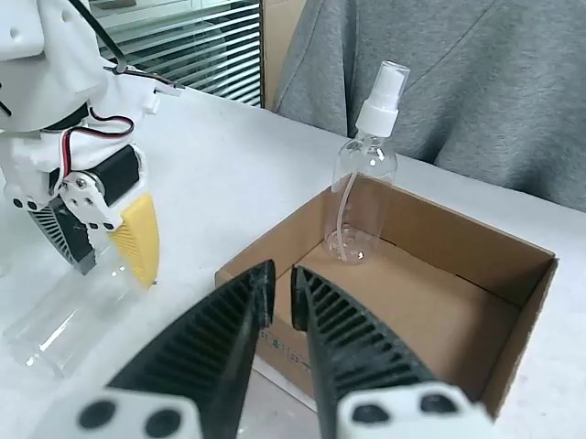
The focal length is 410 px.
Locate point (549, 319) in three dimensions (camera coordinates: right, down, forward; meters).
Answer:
(0.193, 0.078, 0.323)

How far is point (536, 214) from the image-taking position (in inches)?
17.54

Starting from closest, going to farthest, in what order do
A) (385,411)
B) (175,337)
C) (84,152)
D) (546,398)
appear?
(385,411), (175,337), (84,152), (546,398)

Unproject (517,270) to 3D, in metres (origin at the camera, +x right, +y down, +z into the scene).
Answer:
(0.156, 0.036, 0.300)

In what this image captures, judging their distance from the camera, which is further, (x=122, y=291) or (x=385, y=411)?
(x=122, y=291)

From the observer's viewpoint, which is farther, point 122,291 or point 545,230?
point 545,230

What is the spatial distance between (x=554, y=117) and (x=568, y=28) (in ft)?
0.287

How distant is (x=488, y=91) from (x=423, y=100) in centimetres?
7.1

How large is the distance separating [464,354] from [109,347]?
9.26 inches

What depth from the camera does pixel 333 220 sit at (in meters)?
0.329

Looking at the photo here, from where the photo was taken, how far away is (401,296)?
1.052 ft

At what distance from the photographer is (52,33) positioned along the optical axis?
0.178m

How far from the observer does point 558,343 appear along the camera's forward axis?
305mm

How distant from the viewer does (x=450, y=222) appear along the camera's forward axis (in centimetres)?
31.3

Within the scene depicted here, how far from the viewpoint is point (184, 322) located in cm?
10.4

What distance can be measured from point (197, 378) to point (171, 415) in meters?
0.015

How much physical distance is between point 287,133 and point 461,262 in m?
0.303

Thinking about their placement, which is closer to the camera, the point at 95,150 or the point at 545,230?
the point at 95,150

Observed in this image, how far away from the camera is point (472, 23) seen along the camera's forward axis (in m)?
0.410

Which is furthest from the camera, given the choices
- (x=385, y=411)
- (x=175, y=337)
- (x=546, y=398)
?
(x=546, y=398)

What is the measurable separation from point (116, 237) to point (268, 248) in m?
0.100

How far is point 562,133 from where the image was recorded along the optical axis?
0.430m

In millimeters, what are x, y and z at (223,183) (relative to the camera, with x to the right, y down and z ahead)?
(-82, -38, 431)
